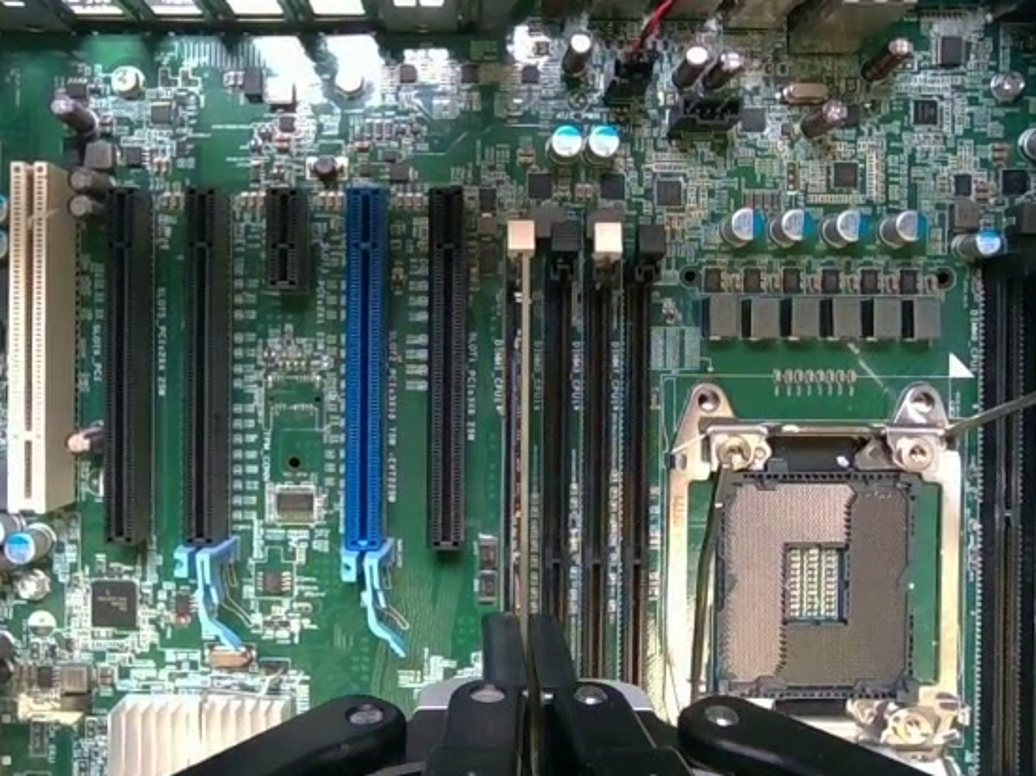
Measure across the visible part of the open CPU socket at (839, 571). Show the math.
True size ≈ 7.7 cm
Opposite edges: (665, 571), (959, 571)
Size in pixels = 959 − 665 = 294 px
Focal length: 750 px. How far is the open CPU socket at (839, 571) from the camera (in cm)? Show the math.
Depth = focal length × true size / size in pixels = 750 × 7.7 / 294 = 19.6 cm
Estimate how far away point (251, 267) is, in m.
0.194
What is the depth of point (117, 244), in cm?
18.4
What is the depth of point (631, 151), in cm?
19.4
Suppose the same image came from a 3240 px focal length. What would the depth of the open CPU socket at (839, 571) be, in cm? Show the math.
Depth = focal length × true size / size in pixels = 3240 × 7.7 / 294 = 84.9 cm
